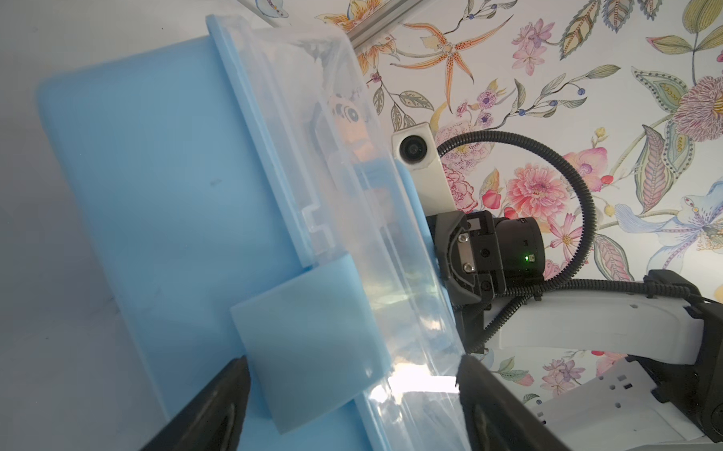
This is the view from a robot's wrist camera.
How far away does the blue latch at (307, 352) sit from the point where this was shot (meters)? 0.099 meters
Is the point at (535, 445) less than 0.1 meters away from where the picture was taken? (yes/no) yes
